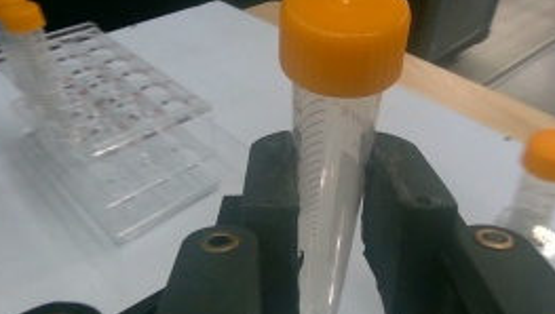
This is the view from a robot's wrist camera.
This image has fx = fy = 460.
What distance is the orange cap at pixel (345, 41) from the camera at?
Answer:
The orange cap at pixel (345, 41) sits about 64 mm away.
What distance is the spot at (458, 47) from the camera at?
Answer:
The spot at (458, 47) sits about 1854 mm away.
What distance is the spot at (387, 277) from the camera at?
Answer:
The spot at (387, 277) sits about 82 mm away.
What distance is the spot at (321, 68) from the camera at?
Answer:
The spot at (321, 68) sits about 67 mm away.
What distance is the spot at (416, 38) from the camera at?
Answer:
The spot at (416, 38) sits about 1578 mm away.
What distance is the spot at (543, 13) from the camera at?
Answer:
The spot at (543, 13) sits about 2468 mm away.
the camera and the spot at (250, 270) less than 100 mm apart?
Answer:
Yes
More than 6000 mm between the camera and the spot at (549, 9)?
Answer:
No
